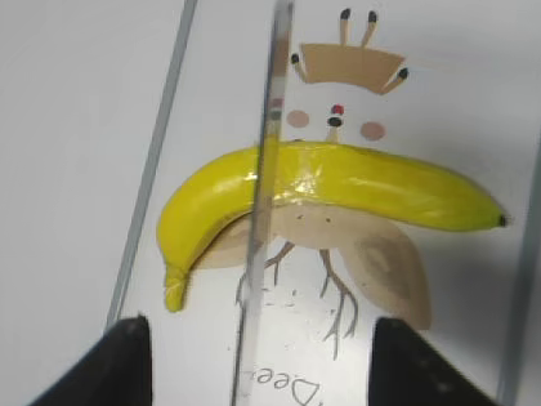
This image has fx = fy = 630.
* **measured depth of the surface at (530, 230):** 13.0 inches
* **measured depth of the surface at (103, 402):** 3.5 inches
* **measured depth of the surface at (267, 267):** 14.2 inches
